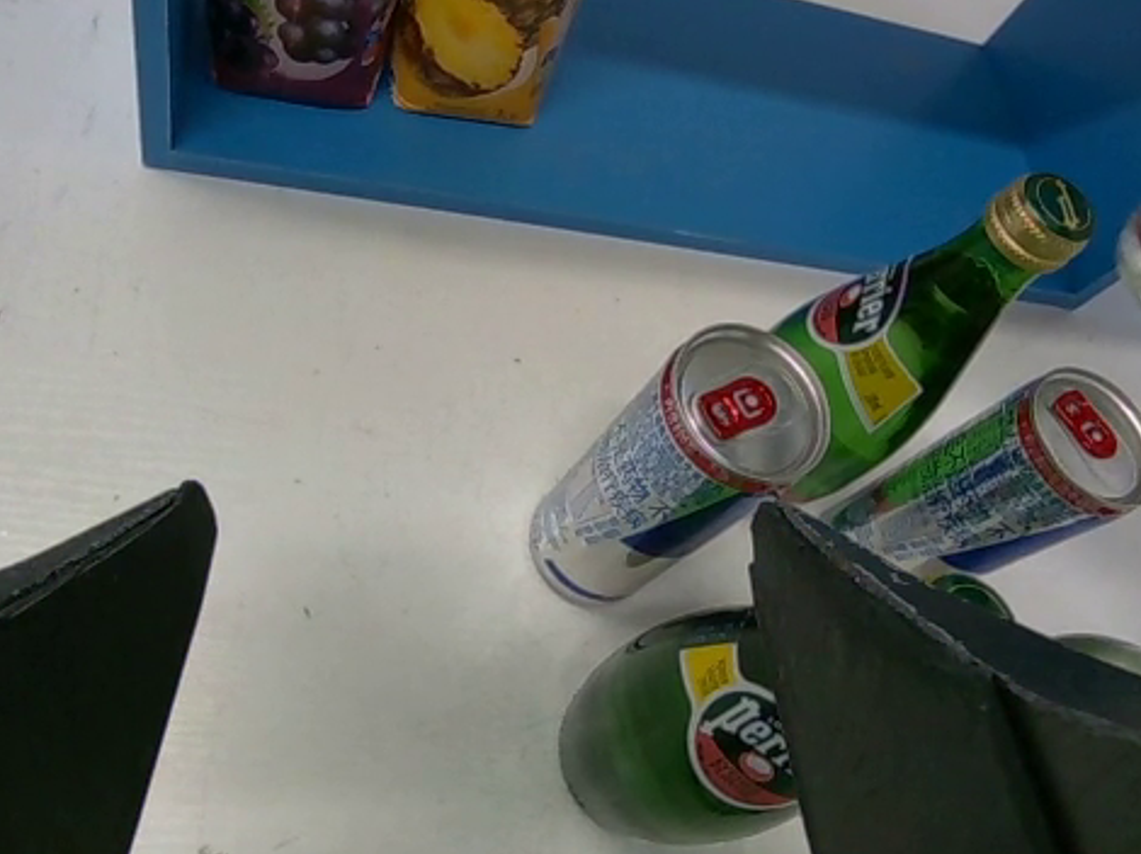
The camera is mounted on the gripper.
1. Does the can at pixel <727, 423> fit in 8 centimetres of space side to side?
Yes.
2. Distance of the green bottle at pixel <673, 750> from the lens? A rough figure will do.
26 centimetres.
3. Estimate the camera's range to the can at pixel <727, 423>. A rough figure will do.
27 centimetres.
